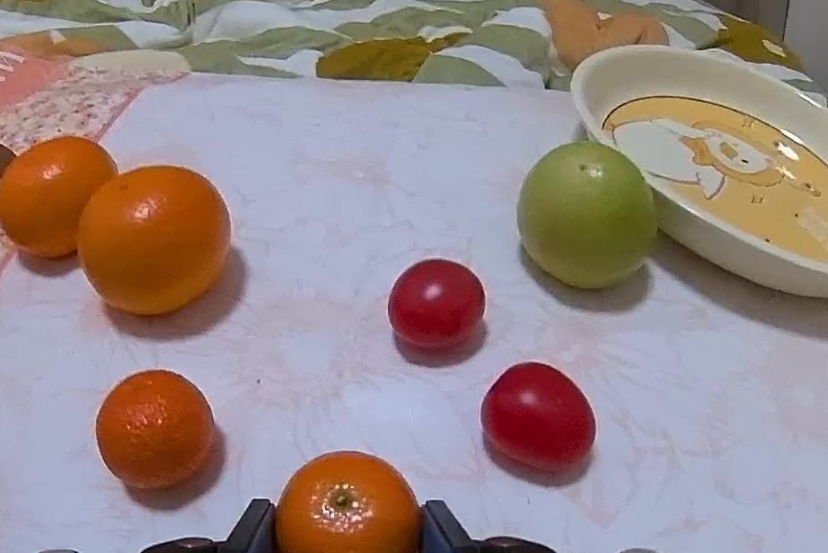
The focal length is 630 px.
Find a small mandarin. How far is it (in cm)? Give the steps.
Pixel: (348, 522)
Endpoints: (276, 526), (420, 526)
Size in the image = 420 − 276 = 144 px
Actual size ≈ 3.2 cm
Distance = focal length × actual size ÷ size in the image = 630 × 3.2 ÷ 144 = 14.0 cm
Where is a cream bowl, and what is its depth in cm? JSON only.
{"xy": [777, 263], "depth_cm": 19.2}
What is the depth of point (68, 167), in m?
0.24
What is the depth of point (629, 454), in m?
0.18
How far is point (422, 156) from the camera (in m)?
0.29
